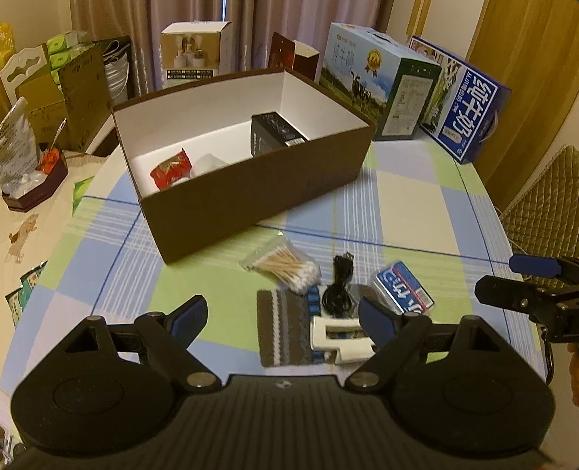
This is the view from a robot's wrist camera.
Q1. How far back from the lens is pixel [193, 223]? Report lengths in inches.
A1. Depth: 11.8 inches.

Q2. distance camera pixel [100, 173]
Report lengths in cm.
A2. The depth is 40.2 centimeters.

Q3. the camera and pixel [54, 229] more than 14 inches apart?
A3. Yes

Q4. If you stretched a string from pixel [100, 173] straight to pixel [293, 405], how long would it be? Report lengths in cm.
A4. It's about 50.5 centimeters.

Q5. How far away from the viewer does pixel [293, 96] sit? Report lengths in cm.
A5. About 50.0 centimeters.

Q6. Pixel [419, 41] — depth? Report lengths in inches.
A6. That's 20.3 inches.

